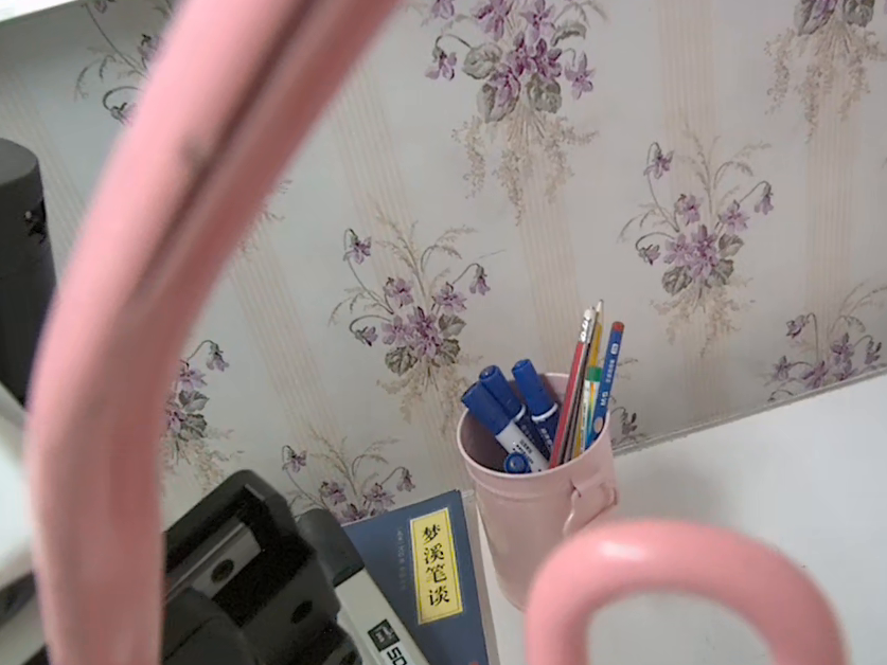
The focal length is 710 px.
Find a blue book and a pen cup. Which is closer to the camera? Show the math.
Blue book: pixel (447, 617), depth ≈ 46.3 cm
Pen cup: pixel (539, 507), depth ≈ 40.8 cm
Comparison: 40.8 < 46.3
Closer to the camera: pen cup
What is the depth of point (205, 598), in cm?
15.0
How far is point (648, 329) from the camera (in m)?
0.603
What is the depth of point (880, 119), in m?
0.548
